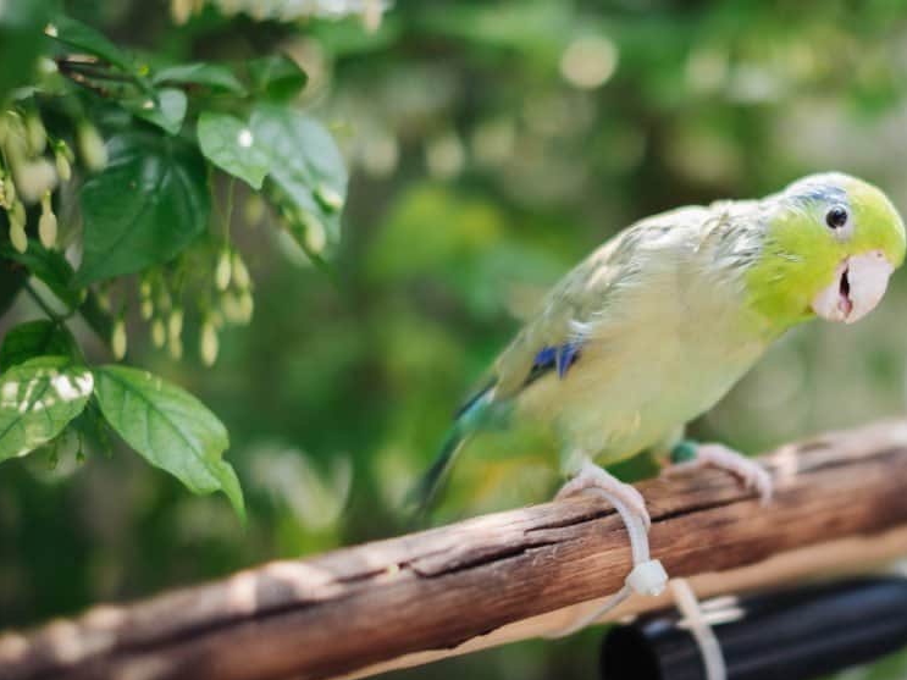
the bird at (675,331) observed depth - 32.9 cm
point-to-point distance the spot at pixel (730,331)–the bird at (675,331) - 1.2 cm
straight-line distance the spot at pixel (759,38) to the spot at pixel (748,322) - 18.7 cm
